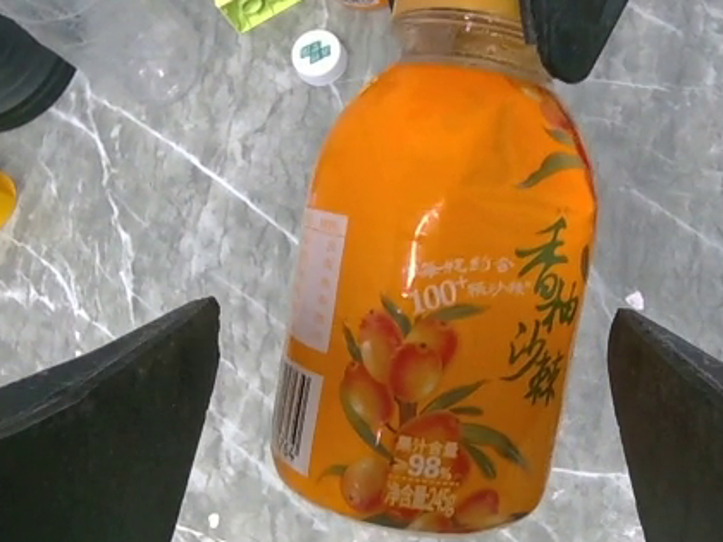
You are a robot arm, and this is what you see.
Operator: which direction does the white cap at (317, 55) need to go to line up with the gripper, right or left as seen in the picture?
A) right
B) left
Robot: A
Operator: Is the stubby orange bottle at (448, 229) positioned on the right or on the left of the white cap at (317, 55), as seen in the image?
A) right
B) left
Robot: A
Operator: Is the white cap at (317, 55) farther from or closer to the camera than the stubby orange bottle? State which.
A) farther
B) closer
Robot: A
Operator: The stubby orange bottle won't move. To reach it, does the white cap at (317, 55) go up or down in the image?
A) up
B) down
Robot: B
